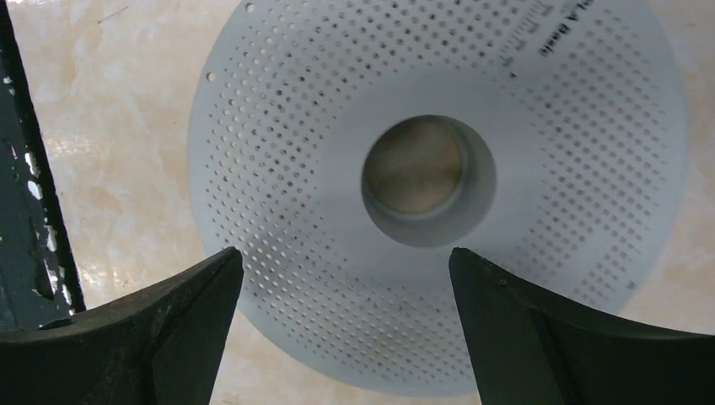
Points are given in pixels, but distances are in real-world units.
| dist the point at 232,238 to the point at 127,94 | 12.4 cm. |
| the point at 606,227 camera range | 14.7 cm. |
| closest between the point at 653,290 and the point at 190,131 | The point at 190,131. |
